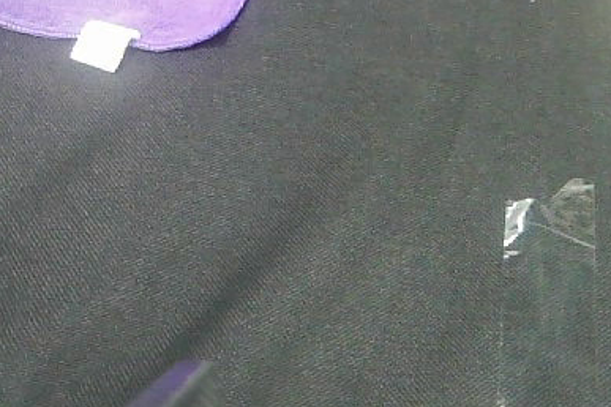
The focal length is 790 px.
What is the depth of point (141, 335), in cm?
35.5
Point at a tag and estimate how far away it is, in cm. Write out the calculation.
Location: (104, 46)
Edge pixels: (77, 36), (124, 52)
Size in the image = √((124 - 77)² + (52 - 36)²) = 50 px
Physical size ≈ 3.0 cm
Distance from the camera = focal length · physical size / size in the image = 790 · 3.0 / 50 = 47.4 cm
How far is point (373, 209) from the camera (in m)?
0.39
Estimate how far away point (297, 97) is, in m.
0.43
